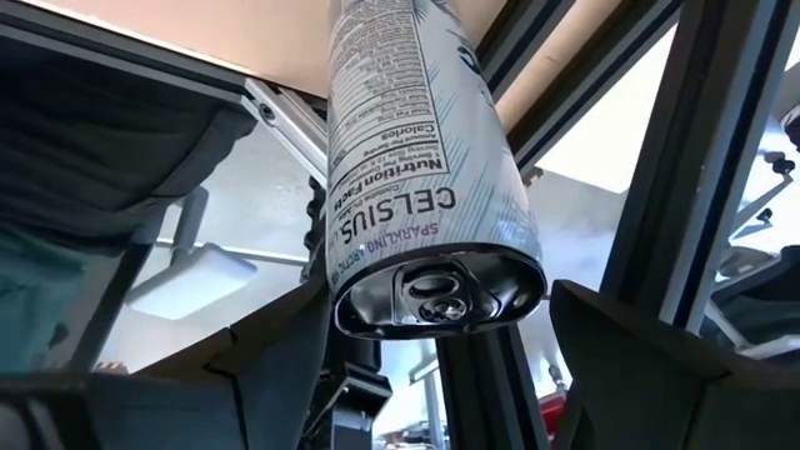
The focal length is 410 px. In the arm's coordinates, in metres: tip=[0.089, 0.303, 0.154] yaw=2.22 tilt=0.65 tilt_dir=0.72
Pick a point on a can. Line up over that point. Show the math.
Can: pixel (434, 249)
Where the gripper would land: (444, 295)
Gap right in the image: about -0.003 m
Gap up in the image: about 0.022 m
Image right, in the arm's axes = (cos(yaw), sin(yaw)) = (cos(2.22), sin(2.22)) = (-0.605, 0.797)
Image up, in the arm's axes = (-sin(yaw), cos(yaw)) = (-0.797, -0.605)
Move = gap right * image right + gap up * image up = -0.003 * (-0.605, 0.797) + 0.022 * (-0.797, -0.605) = (-0.016, -0.016) m
Goal = tip + move = (0.089, 0.303) + (-0.016, -0.016) = (0.073, 0.287) m
Length of the move = sqrt((-0.016)^2 + (-0.016)^2) = 0.023 m
Lined up before the move (within 0.02 m)? 0.023 >= 0.02, so no
